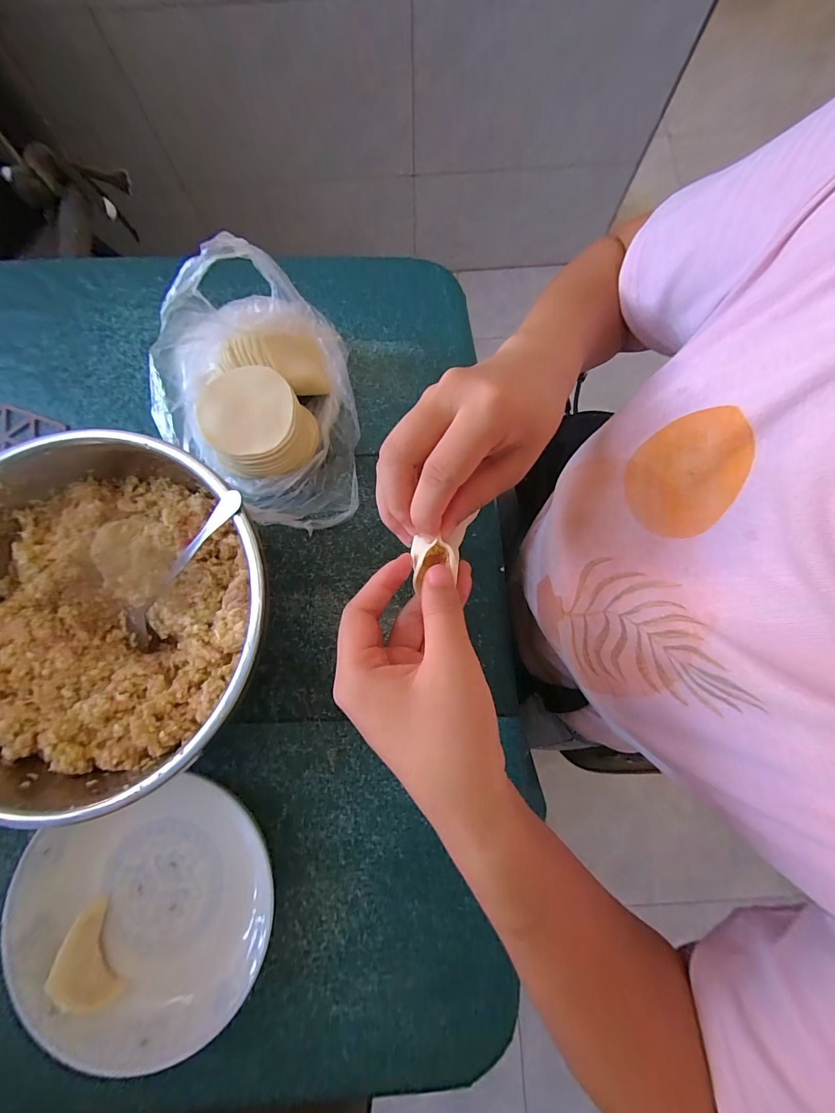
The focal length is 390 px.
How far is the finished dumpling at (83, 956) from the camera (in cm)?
29.5
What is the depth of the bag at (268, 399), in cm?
32.5
